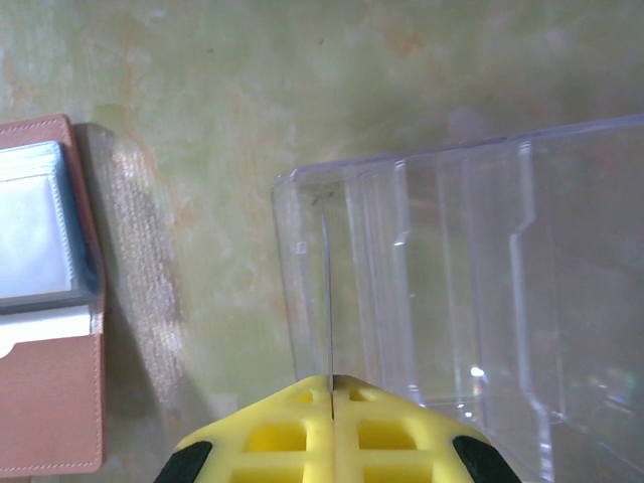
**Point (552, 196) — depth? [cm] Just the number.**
15.6

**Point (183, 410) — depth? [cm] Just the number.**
18.7

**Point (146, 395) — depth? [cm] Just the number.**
18.8

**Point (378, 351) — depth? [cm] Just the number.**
17.0

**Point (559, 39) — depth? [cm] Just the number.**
15.2

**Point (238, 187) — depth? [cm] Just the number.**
17.2

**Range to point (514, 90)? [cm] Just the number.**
15.6

